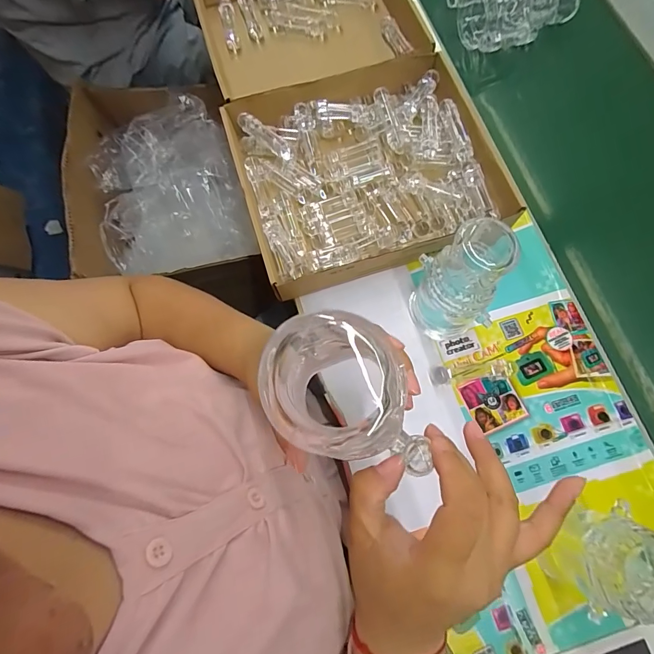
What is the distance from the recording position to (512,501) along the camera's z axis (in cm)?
20.4

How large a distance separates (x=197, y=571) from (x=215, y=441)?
8.2 centimetres

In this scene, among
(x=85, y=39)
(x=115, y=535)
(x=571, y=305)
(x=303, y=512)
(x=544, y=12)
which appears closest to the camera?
(x=115, y=535)

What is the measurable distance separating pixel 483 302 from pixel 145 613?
338 millimetres

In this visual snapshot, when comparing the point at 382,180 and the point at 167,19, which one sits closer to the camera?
the point at 382,180

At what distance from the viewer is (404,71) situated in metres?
0.54

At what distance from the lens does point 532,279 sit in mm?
485

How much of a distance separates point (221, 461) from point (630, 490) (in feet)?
1.43

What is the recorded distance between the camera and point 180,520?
237mm

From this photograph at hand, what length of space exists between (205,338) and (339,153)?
33.8cm

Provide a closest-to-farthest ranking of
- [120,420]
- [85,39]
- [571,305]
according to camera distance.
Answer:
1. [120,420]
2. [571,305]
3. [85,39]

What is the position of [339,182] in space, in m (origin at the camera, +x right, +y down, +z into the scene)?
(0.018, -0.194, 0.516)

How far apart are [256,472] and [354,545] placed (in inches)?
4.11

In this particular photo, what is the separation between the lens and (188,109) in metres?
0.69

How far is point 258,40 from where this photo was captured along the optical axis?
620 millimetres

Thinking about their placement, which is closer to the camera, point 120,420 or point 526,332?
point 120,420

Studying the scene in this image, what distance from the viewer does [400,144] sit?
0.53 meters

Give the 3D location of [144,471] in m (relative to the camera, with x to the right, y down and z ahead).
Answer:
(-0.113, 0.089, 0.241)

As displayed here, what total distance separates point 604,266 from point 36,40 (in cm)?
123.6

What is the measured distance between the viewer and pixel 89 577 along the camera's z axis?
0.19 m

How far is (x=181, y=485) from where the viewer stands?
0.25 metres

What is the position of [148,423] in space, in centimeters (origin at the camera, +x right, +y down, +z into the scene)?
(-11.8, 6.4, 25.9)
